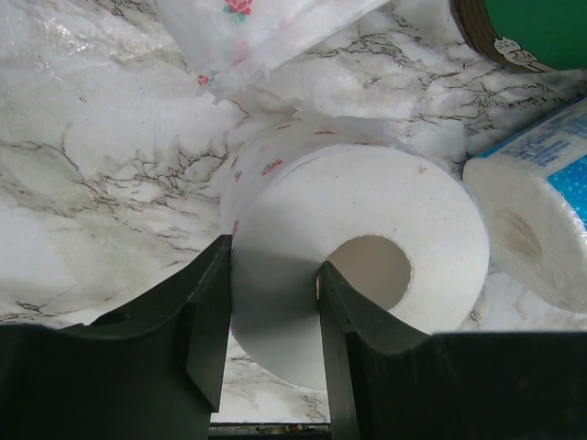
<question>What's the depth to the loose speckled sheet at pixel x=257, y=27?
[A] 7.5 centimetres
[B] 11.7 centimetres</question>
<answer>[B]</answer>
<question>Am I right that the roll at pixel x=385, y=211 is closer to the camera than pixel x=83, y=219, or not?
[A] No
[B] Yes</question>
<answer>[B]</answer>
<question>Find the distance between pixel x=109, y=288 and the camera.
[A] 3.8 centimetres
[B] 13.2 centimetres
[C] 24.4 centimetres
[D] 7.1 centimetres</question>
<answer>[C]</answer>
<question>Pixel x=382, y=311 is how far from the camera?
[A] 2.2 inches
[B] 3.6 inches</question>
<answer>[B]</answer>
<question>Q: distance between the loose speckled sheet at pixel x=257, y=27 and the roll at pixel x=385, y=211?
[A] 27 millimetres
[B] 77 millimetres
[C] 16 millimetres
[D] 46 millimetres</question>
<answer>[B]</answer>
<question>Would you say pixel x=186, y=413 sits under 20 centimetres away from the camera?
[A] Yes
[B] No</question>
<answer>[A]</answer>
